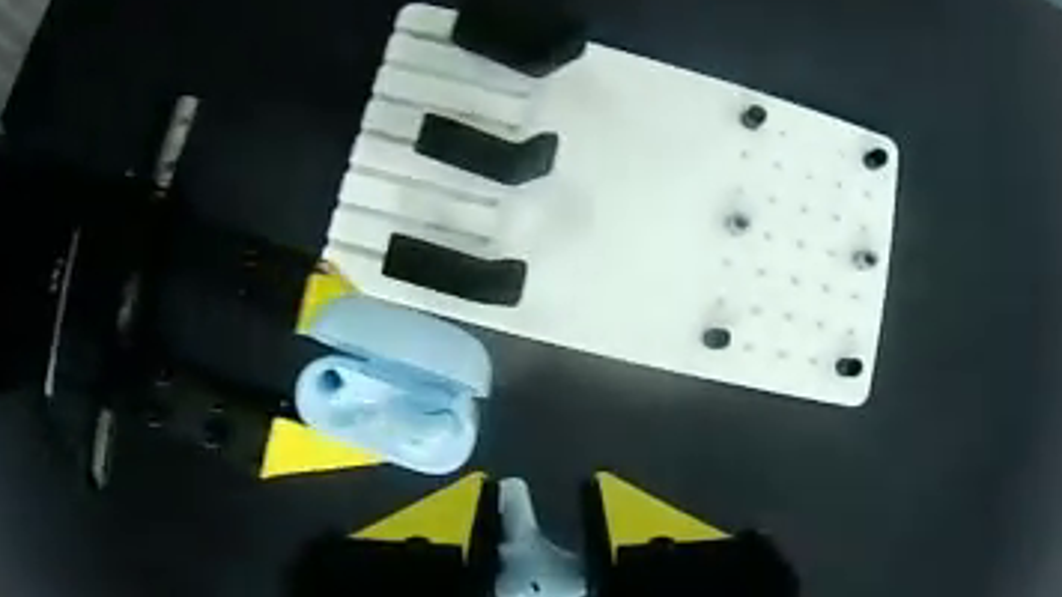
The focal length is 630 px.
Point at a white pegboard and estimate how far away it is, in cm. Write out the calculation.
Pixel: (684, 222)
Edges: (589, 350), (661, 63)
Apparent span = √((661 − 589)² + (350 − 63)²) = 296 px
True span ≈ 15.6 cm
Distance = focal length × true span ÷ apparent span = 630 × 15.6 ÷ 296 = 33.2 cm
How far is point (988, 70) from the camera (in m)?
0.364
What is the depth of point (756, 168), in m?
0.327
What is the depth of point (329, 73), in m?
0.317
